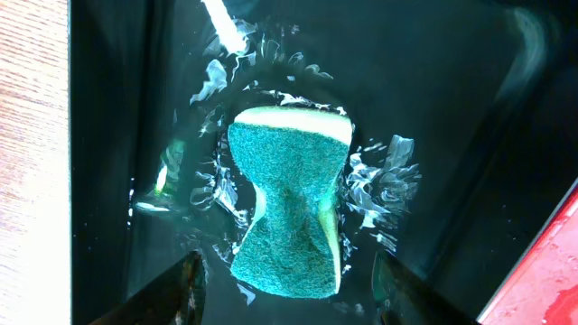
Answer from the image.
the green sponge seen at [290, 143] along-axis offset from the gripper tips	41 mm
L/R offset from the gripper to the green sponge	right 1 mm
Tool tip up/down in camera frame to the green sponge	up
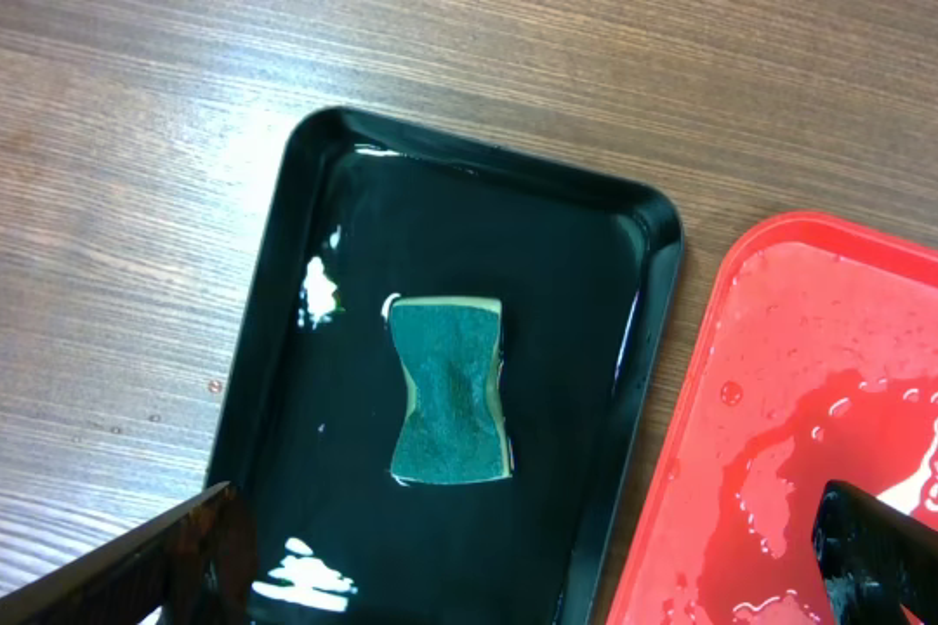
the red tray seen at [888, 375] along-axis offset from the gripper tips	190 mm
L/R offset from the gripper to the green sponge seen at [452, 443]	left 40 mm
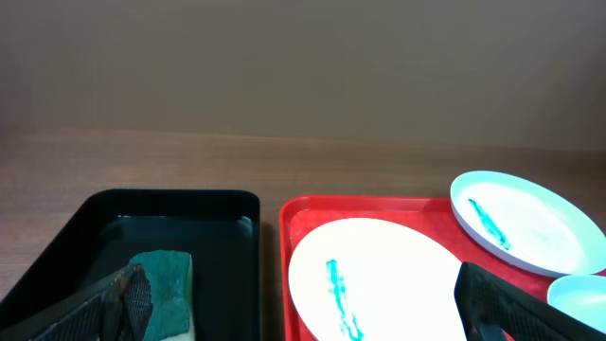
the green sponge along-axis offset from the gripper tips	135 mm
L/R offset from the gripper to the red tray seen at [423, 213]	right 167 mm
